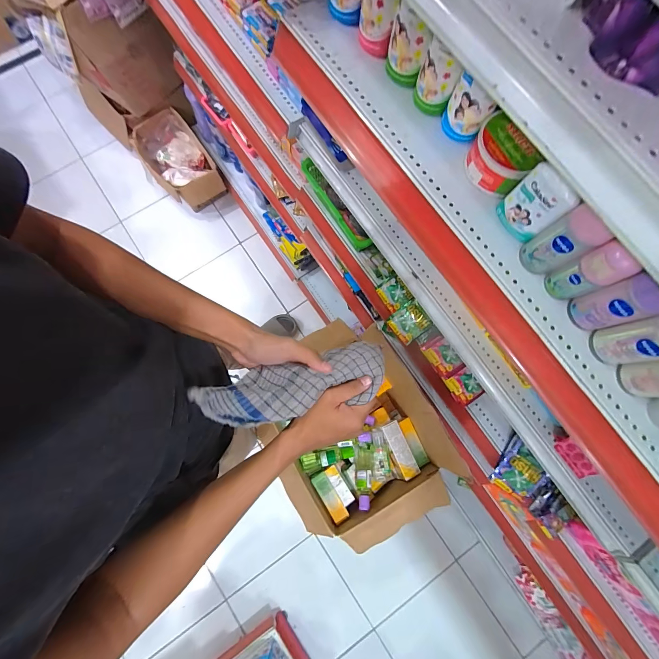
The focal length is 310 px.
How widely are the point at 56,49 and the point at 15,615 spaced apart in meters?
1.671

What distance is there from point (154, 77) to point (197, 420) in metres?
1.477

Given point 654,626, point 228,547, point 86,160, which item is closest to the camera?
point 654,626

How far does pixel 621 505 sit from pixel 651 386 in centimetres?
28.7

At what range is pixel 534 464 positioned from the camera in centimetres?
60.1

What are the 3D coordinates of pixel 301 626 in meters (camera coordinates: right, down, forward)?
(-0.106, 1.119, 1.170)

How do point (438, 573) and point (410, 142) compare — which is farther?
point (438, 573)

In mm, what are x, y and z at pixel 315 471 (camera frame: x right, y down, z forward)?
(-30, 312, 682)

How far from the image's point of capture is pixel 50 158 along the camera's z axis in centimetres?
166.3

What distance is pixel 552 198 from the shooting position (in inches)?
11.43

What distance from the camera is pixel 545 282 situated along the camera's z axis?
1.105 ft

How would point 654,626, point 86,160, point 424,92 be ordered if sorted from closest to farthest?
point 424,92
point 654,626
point 86,160

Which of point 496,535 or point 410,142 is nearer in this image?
point 410,142

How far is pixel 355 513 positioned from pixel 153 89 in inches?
66.02

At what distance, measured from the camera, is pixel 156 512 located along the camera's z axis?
34.1 cm

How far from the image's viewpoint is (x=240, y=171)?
1.409 m

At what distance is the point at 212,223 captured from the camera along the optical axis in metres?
1.491

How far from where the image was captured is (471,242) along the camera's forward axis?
35.5cm

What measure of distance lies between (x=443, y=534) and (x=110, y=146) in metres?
2.396

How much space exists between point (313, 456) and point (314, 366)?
403 mm

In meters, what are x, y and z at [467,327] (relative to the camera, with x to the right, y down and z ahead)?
(0.230, -0.003, 0.517)

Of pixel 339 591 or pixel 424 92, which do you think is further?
pixel 339 591

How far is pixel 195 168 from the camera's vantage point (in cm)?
144.2
